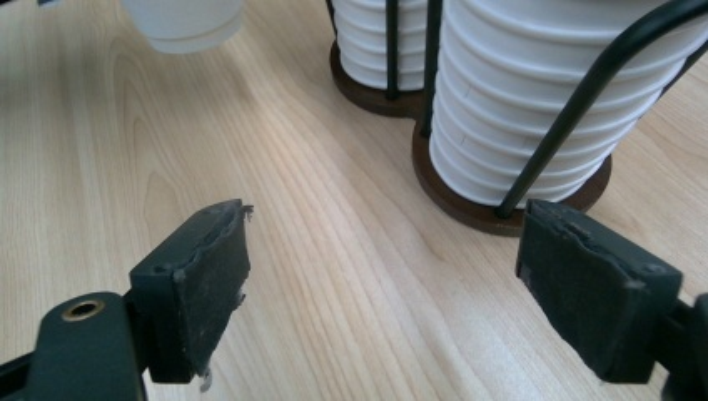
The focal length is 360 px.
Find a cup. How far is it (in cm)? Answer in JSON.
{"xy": [182, 25], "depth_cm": 20.3}
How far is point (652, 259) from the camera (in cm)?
6.5
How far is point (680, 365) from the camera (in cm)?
5.8
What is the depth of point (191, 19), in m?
0.201
